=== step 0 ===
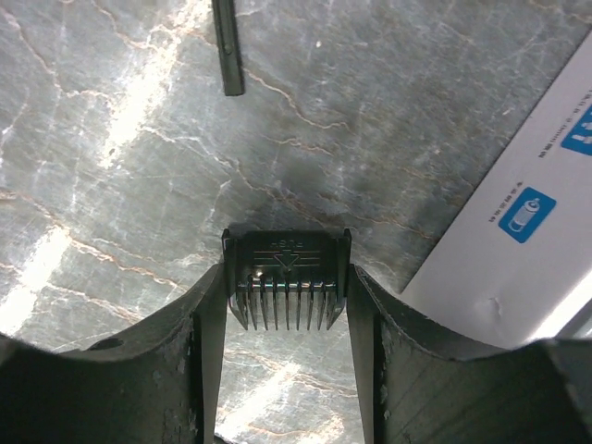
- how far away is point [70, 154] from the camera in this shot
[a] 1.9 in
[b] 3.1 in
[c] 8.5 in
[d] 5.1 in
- [d]
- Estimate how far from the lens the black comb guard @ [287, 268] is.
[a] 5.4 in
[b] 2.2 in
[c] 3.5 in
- [a]
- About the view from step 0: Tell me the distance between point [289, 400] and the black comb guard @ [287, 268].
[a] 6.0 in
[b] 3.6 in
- [b]
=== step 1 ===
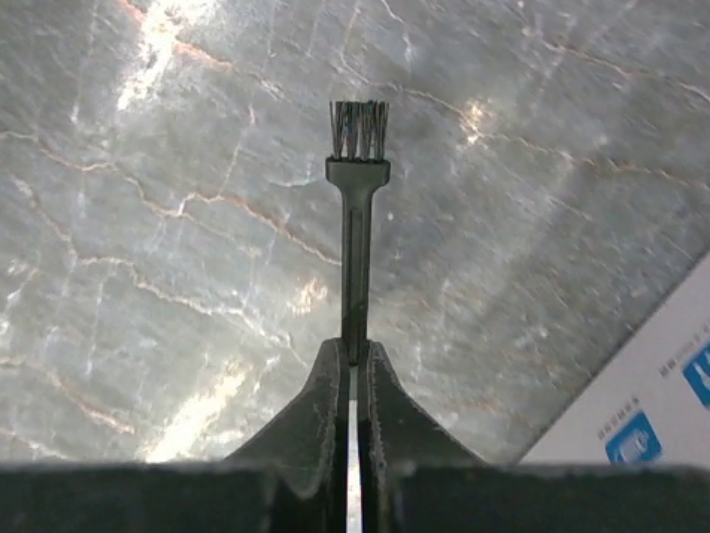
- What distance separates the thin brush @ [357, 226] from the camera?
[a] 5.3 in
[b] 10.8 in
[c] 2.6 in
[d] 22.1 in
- [a]
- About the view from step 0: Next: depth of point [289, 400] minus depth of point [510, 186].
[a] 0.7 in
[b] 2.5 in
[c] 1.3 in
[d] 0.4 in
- [b]
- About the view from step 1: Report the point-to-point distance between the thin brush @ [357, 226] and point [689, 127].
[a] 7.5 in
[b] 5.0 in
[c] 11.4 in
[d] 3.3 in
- [d]
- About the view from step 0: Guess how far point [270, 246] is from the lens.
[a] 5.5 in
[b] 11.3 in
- [a]
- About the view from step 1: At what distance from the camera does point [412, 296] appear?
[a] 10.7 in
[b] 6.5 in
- [b]
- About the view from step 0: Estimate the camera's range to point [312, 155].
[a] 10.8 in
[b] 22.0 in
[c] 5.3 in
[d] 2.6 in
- [c]
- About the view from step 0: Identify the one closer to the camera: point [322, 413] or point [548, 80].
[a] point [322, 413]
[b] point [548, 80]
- [b]
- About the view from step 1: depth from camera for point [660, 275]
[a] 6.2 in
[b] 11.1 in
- [a]
